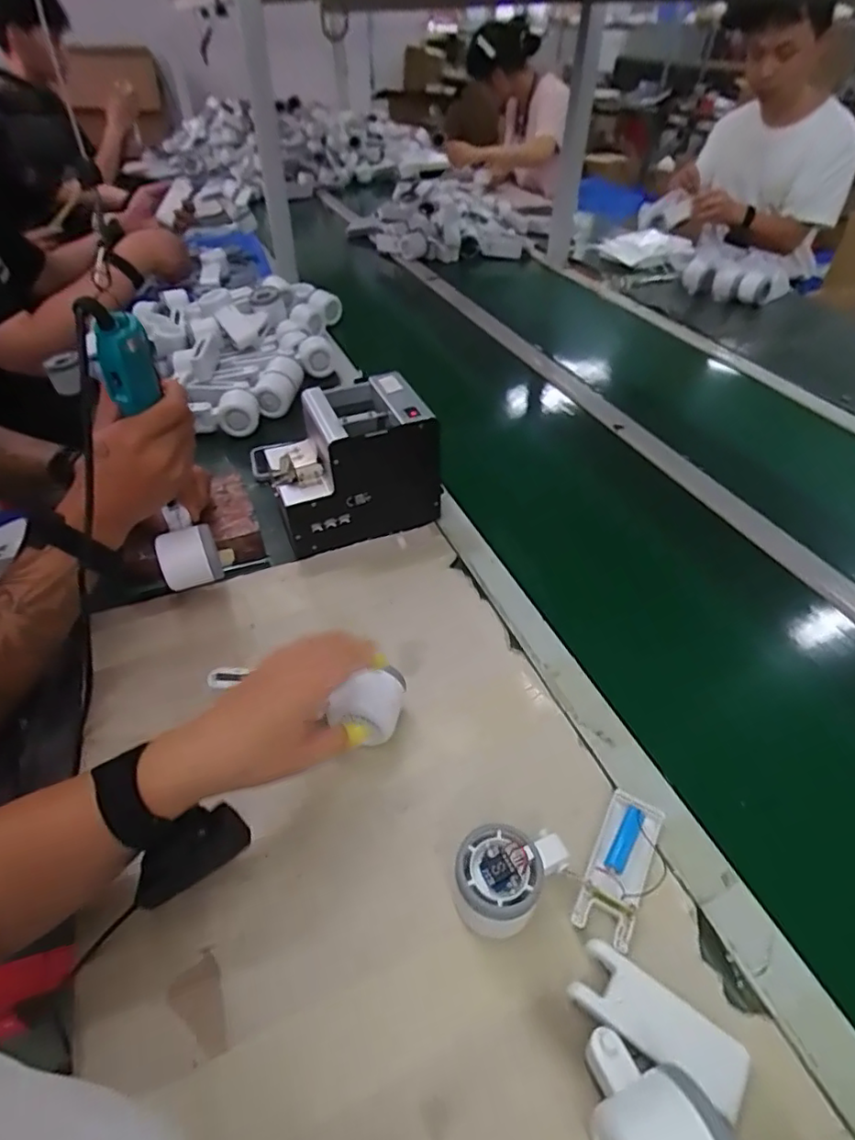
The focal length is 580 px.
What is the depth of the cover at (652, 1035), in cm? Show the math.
Endpoints: (575, 981), (741, 1108)
Real size: about 12.9 cm
Size in pixels = sqrt((741 - 575)^2 + (1108 - 981)^2) = 209 px
Distance from the camera = focal length * real size / size in pixels = 580 * 12.9 / 209 = 35.8 cm
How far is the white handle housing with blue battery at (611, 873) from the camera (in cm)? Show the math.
Endpoints: (656, 808), (614, 948)
Real size: about 10.8 cm
Size in pixels = sqrt((656 - 614)^2 + (948 - 808)^2) = 146 px
Distance from the camera = focal length * real size / size in pixels = 580 * 10.8 / 146 = 42.9 cm
